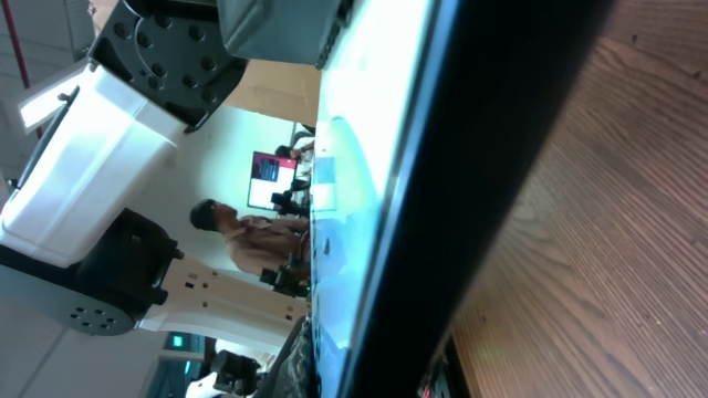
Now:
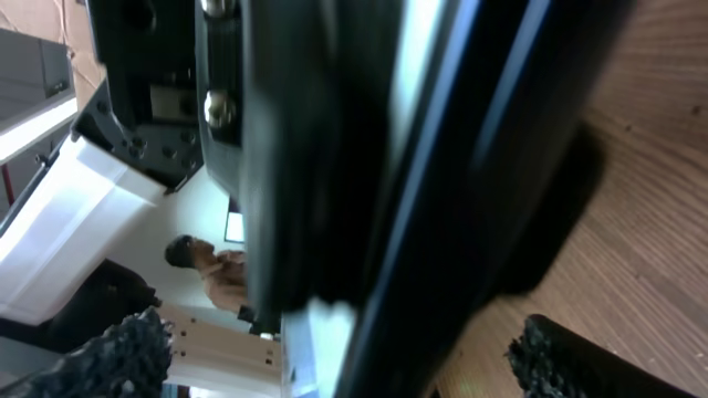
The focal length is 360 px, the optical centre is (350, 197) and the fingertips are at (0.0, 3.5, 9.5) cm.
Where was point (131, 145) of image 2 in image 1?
[150, 75]
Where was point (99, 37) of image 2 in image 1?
out of view
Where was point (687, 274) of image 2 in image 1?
out of view
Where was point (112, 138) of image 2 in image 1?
[131, 67]
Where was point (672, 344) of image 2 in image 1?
out of view
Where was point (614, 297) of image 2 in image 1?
[661, 264]
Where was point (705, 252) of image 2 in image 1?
out of view
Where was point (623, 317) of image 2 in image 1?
[671, 285]
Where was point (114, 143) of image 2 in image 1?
[133, 72]
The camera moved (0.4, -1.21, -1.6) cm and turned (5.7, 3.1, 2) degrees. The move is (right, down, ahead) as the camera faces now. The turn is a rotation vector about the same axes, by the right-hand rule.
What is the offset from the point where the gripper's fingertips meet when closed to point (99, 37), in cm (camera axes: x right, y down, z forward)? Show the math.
Match in image 1: out of view, so can't triangulate
Depth ≈ 8.7 cm
Right of the camera ≈ -6.2 cm
Down from the camera ≈ -4.0 cm
From the fingertips = (right, down, depth) - fingertips = (-6.2, -4.0, 8.7) - (0.0, 3.5, 9.5) = (-6.2, -7.5, -0.8) cm
Is that point where the fingertips would close? no
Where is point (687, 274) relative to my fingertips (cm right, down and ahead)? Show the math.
Match in image 1: out of view, so can't triangulate
Depth ≈ 21.5 cm
Right of the camera ≈ 20.4 cm
Down from the camera ≈ 4.7 cm
From the fingertips = (right, down, depth) - fingertips = (20.4, 4.7, 21.5) - (0.0, 3.5, 9.5) = (20.4, 1.2, 12.0) cm
Is that point where the fingertips would close? no
